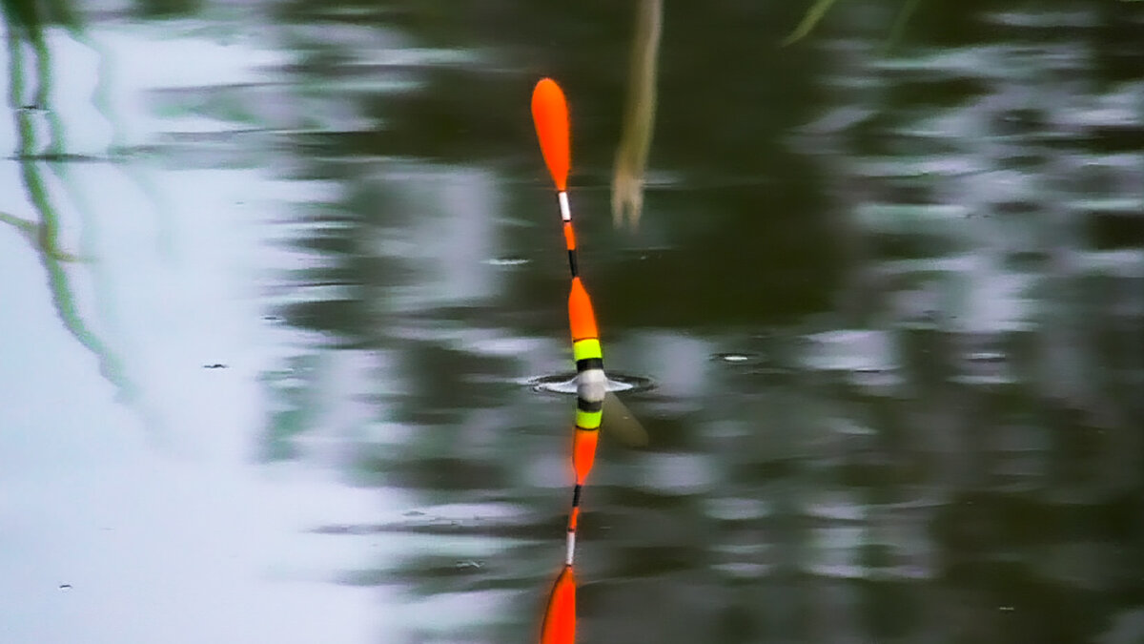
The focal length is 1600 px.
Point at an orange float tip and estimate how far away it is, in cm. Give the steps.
Pixel: (553, 130)
Endpoints: (544, 78), (561, 192)
Size in the image = √((561 − 544)² + (192 − 78)²) = 115 px
True size ≈ 4.4 cm
Distance = focal length × true size ÷ size in the image = 1600 × 4.4 ÷ 115 = 61.2 cm
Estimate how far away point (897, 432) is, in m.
0.57
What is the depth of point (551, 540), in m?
0.55
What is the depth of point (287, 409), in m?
0.57
